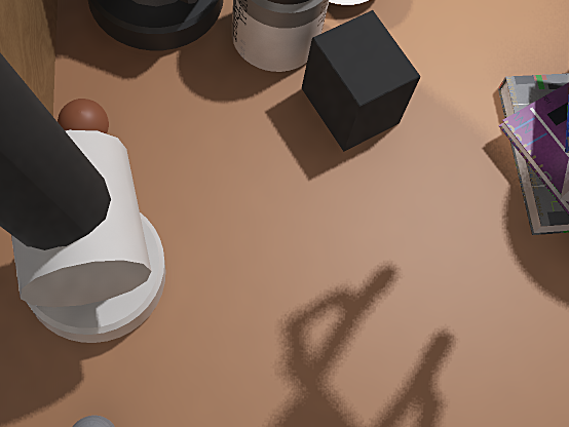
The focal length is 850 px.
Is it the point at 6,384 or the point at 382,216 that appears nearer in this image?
the point at 6,384

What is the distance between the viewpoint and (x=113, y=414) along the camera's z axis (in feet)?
2.16

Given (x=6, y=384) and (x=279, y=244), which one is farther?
(x=279, y=244)

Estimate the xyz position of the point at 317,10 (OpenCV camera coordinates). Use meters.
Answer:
(0.028, -0.170, 0.712)

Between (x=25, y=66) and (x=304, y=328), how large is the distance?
29.9 cm

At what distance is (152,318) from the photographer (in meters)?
0.69

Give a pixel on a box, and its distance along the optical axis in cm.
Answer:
[358, 79], 69.3 cm

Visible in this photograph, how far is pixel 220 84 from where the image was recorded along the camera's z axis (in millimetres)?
776

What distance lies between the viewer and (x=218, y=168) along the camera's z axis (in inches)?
29.30

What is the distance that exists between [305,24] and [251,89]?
8.9 cm

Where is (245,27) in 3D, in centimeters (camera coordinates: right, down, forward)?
(-3.3, -16.2, 73.6)

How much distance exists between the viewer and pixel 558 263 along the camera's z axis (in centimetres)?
74.0

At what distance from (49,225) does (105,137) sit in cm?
10.0

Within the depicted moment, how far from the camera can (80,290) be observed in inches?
22.70

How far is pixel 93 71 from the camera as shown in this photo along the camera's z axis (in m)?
0.77

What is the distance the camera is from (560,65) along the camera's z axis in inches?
32.20

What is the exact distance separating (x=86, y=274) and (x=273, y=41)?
0.950 feet
